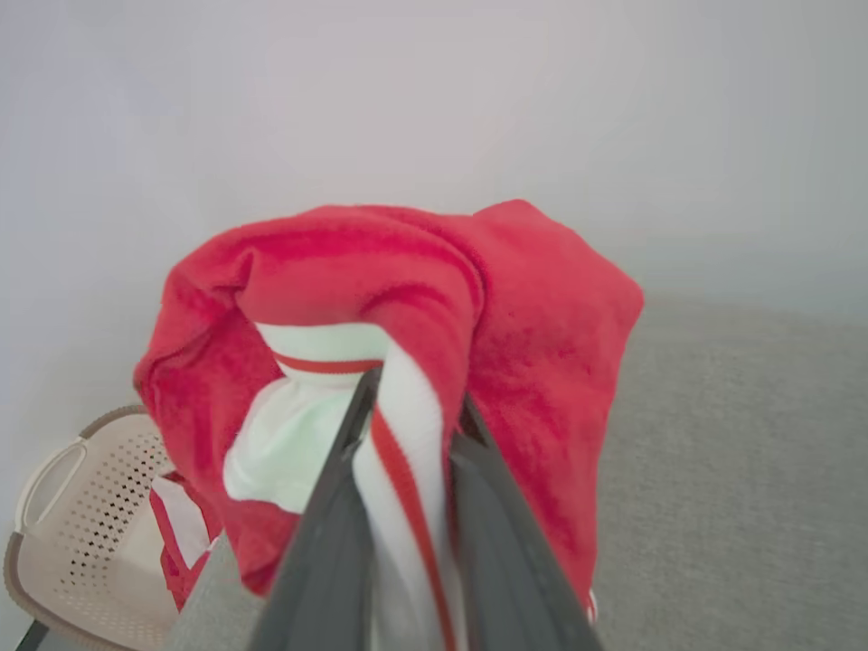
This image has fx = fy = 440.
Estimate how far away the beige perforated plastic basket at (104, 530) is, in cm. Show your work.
True size ≈ 16.2 cm
Edges: (11, 536), (156, 527)
Apparent size = √((156 − 11)² + (536 − 527)²) = 145 px
Distance = focal length × true size ÷ apparent size = 440 × 16.2 ÷ 145 = 49.2 cm
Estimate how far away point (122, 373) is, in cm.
57.9
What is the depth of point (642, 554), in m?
0.209
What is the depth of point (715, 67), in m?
0.285
